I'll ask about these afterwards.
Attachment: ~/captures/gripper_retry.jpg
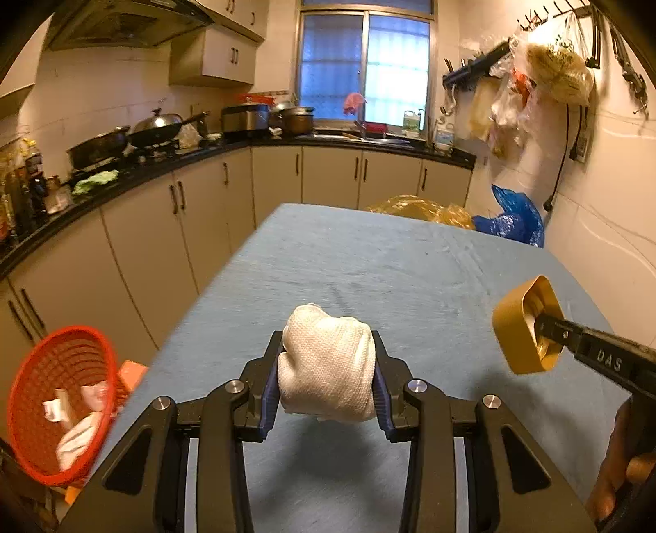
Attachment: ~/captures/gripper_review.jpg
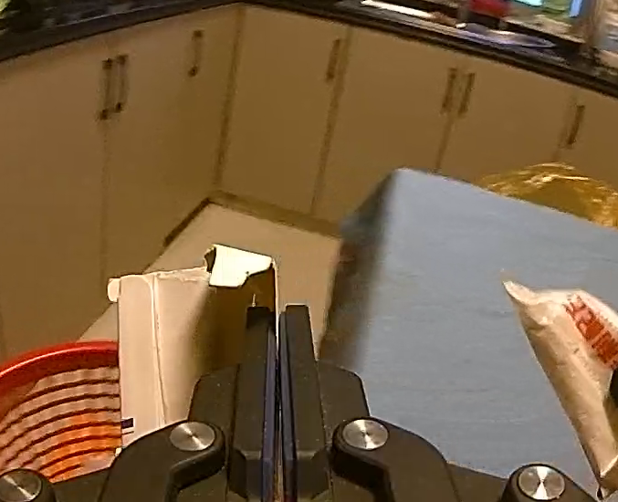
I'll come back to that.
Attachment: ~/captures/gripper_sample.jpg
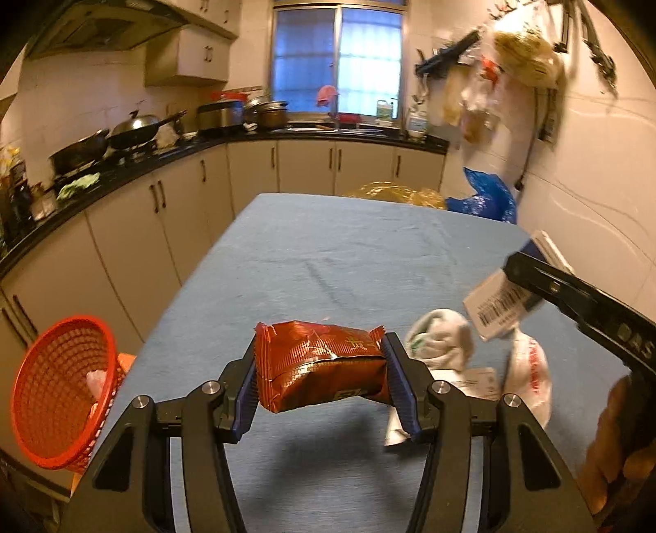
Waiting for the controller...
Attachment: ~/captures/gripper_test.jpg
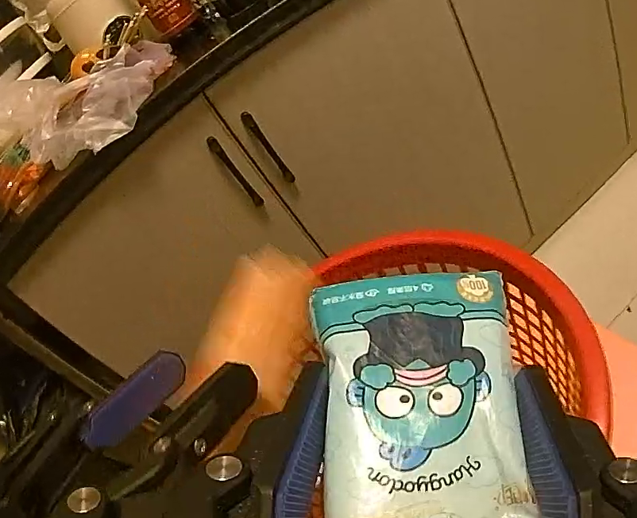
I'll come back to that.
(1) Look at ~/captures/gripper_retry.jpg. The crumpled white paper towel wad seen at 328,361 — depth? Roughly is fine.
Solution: Its depth is about 3 inches.
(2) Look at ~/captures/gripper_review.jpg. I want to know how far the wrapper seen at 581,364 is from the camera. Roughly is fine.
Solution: 7 inches.
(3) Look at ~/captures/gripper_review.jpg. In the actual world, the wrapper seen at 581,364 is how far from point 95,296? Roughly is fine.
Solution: About 51 inches apart.
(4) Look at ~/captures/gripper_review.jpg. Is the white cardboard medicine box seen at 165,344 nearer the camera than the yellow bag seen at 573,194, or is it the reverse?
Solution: the white cardboard medicine box
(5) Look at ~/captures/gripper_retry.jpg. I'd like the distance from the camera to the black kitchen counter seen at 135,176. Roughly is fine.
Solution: Approximately 25 inches.
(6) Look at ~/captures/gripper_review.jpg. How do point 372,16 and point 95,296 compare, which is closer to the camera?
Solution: Pretty sure it's point 95,296.
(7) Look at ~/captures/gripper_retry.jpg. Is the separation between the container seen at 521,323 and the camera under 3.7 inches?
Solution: no
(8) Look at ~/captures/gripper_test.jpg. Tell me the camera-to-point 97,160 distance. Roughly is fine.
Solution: I'd say 23 inches.
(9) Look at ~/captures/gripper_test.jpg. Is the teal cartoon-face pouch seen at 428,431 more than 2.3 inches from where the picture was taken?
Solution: yes
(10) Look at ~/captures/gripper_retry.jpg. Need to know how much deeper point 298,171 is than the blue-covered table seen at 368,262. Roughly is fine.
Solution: By about 46 inches.
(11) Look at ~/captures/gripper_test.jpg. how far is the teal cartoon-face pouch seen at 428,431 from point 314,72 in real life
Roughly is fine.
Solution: ~25 inches
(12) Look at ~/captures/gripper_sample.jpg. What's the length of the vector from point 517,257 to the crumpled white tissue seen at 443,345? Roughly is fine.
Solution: 3 inches
